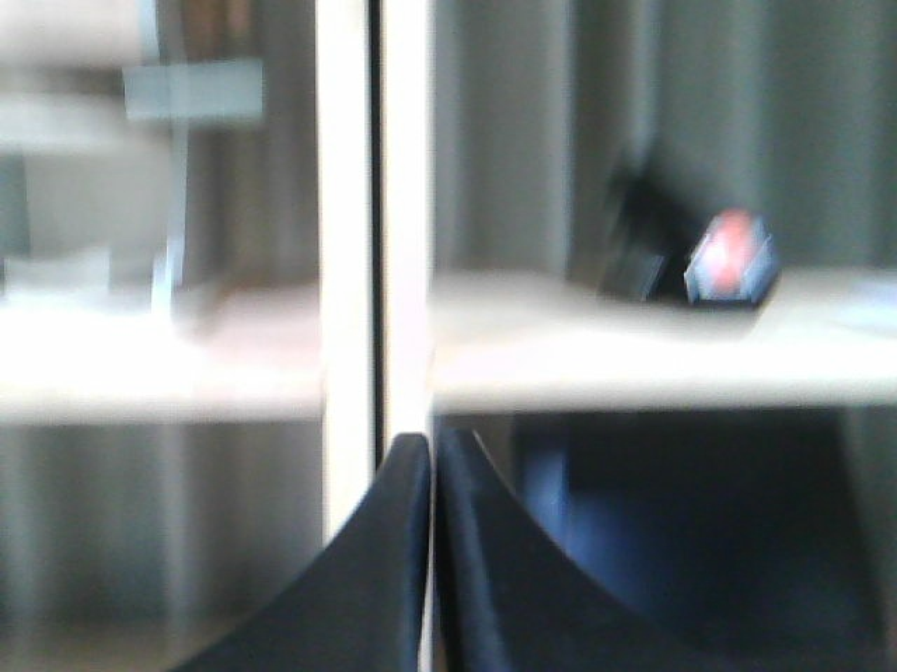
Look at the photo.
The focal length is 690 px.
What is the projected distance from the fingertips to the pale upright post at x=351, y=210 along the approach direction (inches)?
6.7 inches
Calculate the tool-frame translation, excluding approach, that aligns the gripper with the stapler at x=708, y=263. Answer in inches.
right by 5.9 inches, then down by 1.7 inches
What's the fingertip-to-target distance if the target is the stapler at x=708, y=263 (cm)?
28.9 centimetres
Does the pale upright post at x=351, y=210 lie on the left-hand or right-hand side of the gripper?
left
